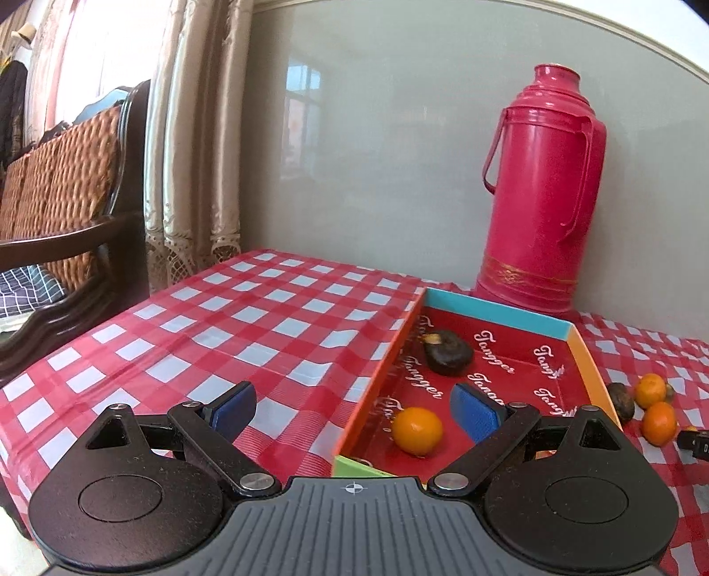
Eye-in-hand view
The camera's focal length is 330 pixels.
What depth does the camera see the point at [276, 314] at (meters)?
0.369 meters from the camera.
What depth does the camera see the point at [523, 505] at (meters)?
0.049 meters from the camera.
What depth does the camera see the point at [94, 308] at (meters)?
0.542 meters from the camera.
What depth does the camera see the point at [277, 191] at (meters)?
0.600 meters from the camera.
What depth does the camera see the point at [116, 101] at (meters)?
0.539 meters from the camera.
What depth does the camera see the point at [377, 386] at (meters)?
0.195 meters from the camera.
